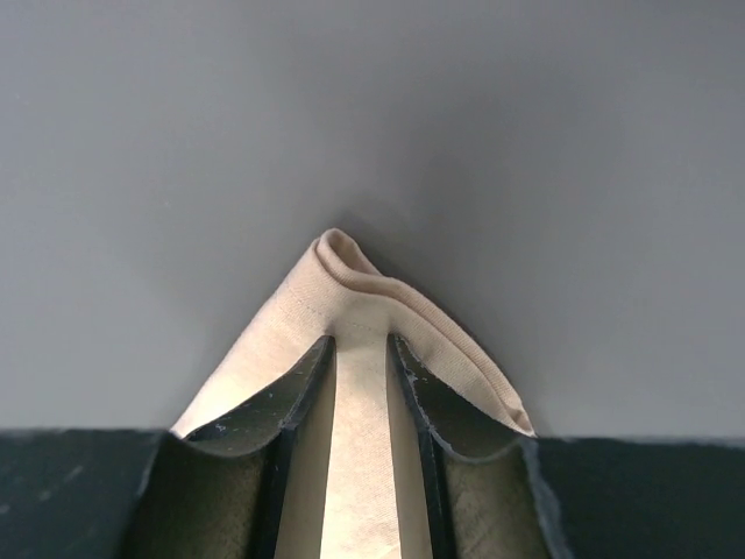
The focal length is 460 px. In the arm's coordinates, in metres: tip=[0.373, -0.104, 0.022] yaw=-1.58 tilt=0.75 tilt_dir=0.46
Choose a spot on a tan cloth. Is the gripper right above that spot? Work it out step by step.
Tan cloth: at (334, 294)
Where the gripper would land: (361, 345)
Offset right in the image: about -0.006 m
Offset up in the image: about 0.018 m
Image right, in the arm's axes = (cos(yaw), sin(yaw)) = (cos(-1.58), sin(-1.58)) = (-0.009, -1.000)
Image up, in the arm's axes = (-sin(yaw), cos(yaw)) = (1.000, -0.009)
Move = offset right * image right + offset up * image up = -0.006 * (-0.009, -1.000) + 0.018 * (1.000, -0.009) = (0.018, 0.006) m
New position = tip + move = (0.373, -0.104) + (0.018, 0.006) = (0.391, -0.098) m
Length of the move = sqrt(0.018^2 + 0.006^2) = 0.019 m
Lined up (within 0.02 m)? 0.019 < 0.02, so yes
